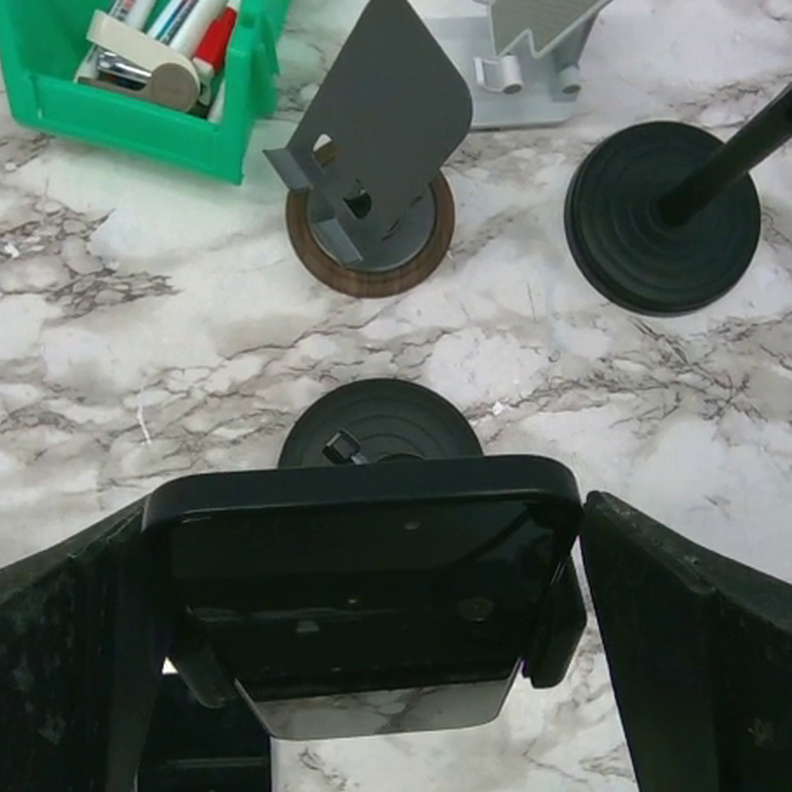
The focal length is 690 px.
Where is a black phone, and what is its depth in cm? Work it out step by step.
Location: (369, 599)
Endpoints: (189, 611), (576, 585)
Size in the image = sqrt((576 - 189)^2 + (611 - 585)^2) = 388 px
Real size ≈ 7.6 cm
Depth = focal length * real size / size in the image = 690 * 7.6 / 388 = 13.5 cm
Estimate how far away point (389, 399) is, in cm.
36.6
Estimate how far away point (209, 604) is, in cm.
12.6
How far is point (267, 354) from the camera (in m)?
0.375
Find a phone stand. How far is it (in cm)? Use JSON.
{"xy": [369, 204], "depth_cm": 32.5}
